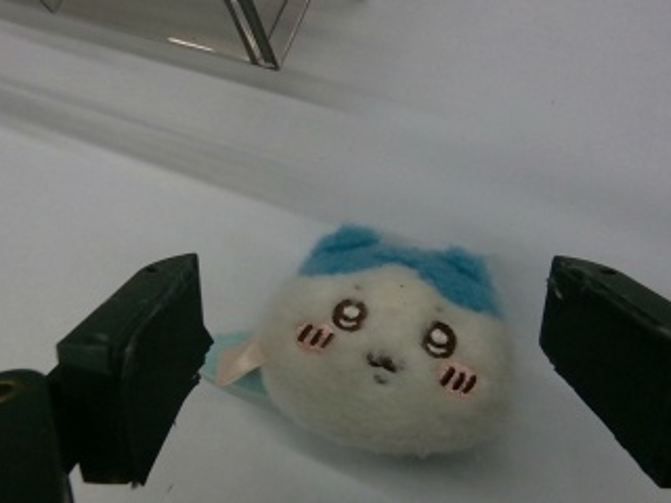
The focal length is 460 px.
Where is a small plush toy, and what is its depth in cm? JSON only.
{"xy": [378, 346], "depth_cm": 10.1}
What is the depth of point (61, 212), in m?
0.16
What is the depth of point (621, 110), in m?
0.15
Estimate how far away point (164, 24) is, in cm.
18.3
